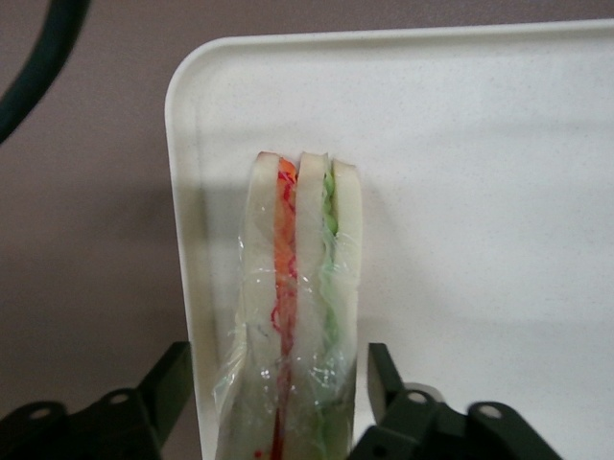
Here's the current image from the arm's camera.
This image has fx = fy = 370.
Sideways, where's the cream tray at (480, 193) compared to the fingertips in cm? right: 9.4 cm
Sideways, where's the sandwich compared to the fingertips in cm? right: 0.8 cm
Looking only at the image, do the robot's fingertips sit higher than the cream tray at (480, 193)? no
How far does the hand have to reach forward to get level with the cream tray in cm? about 2.5 cm
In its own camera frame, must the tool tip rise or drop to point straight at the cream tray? up
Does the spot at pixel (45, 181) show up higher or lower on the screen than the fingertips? higher
